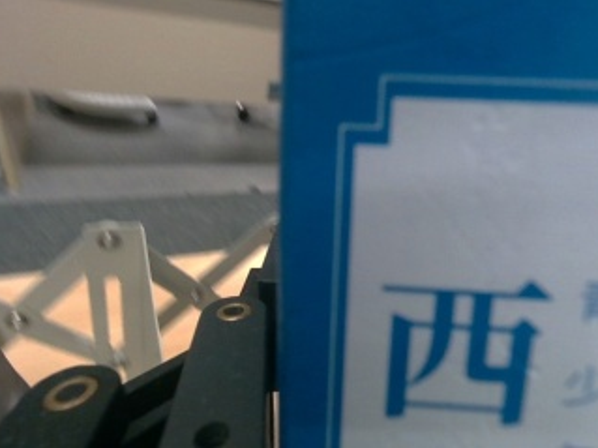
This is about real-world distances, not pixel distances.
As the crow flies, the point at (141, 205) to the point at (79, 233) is 22 cm.
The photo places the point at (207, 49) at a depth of 131 cm.
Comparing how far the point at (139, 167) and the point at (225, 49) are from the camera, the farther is the point at (139, 167).
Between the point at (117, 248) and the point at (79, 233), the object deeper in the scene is the point at (79, 233).
